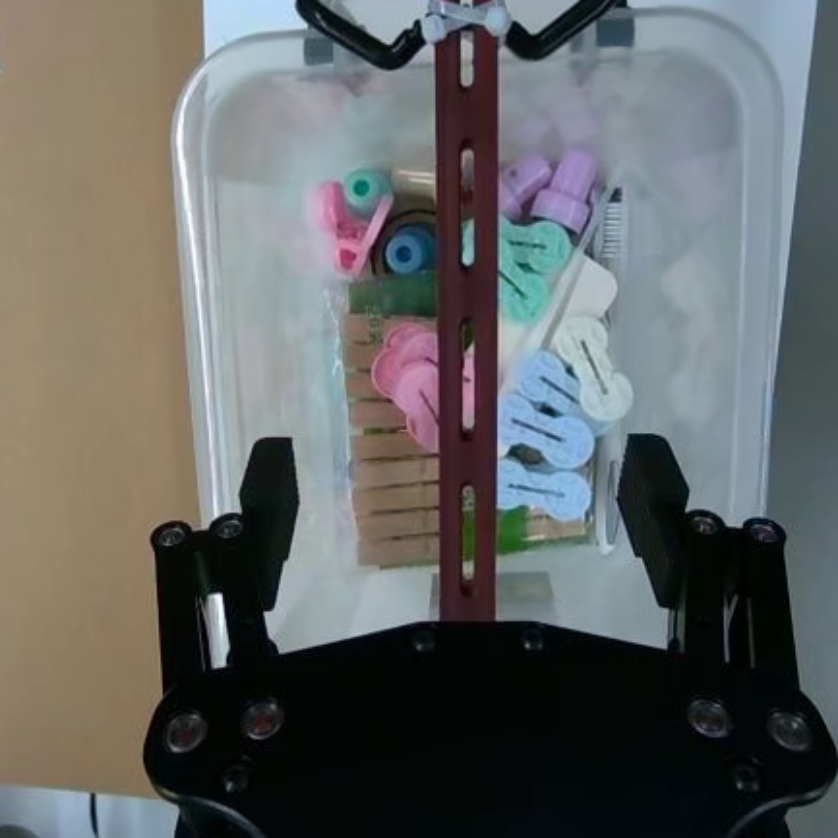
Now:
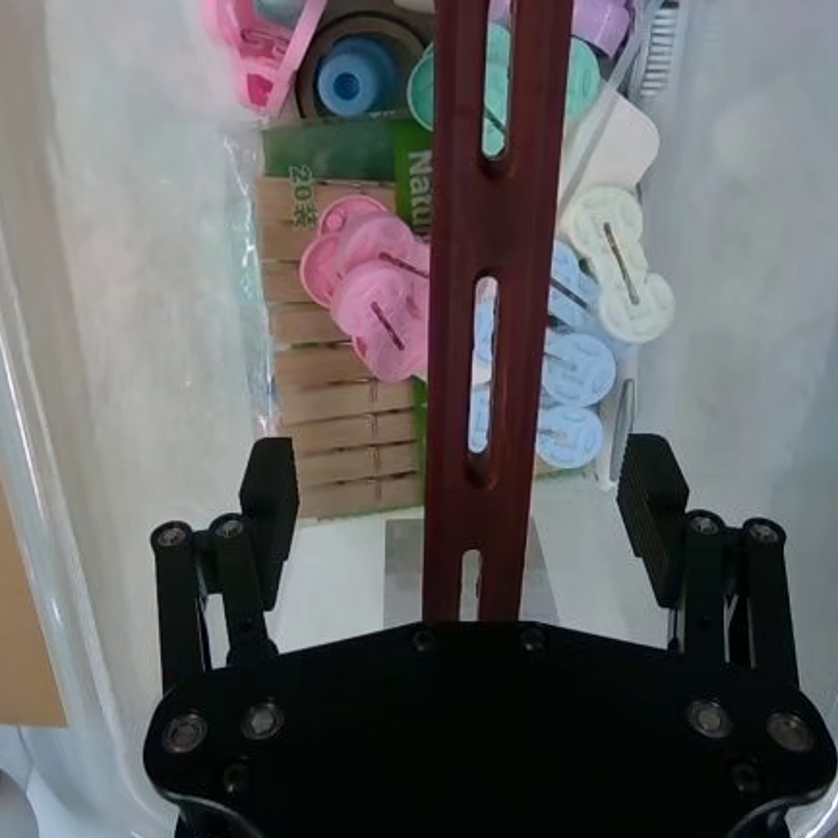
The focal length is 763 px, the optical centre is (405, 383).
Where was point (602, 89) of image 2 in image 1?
[574, 253]
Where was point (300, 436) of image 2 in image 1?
[367, 499]
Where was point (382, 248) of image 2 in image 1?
[426, 354]
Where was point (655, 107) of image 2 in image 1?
[613, 266]
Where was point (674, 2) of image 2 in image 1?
[619, 198]
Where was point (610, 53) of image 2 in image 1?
[577, 230]
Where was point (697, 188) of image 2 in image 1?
[651, 320]
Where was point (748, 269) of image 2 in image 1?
[695, 376]
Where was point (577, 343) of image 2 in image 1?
[566, 422]
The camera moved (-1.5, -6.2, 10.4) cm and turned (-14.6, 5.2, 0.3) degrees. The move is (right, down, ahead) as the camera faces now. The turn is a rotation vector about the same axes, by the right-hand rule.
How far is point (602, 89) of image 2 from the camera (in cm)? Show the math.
In image 1: (574, 253)
Lens distortion: small
Corrected for the turn = (574, 253) rotated by (14.6, -5.2, -0.3) degrees = (512, 42)
Disparity in x = 512 − 602 = -90 px
Pixels from centre = 512 − 405 = 107 px
Depth = (focal length × move right − pixels from centre × move ahead) / disparity = (763 × (-1.5) − 107 × 10.4) / (-90) = (-1144.5 − 1112.8) / (-90) = -2257.3 / (-90) = 25.1 cm
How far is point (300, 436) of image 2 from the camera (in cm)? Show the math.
In image 1: (367, 499)
Lens distortion: small
Corrected for the turn = (367, 499) rotated by (14.6, -5.2, -0.3) degrees = (297, 304)
Disparity in y = 304 − 436 = -132 px
Pixels from centre = 304 − 383 = -79 px
Depth = (focal length × move down − pixels from centre × move ahead) / disparity = (763 × (-6.2) − (-79) × 10.4) / (-132) = (-4730.6 − (-821.6)) / (-132) = -3909 / (-132) = 29.6 cm
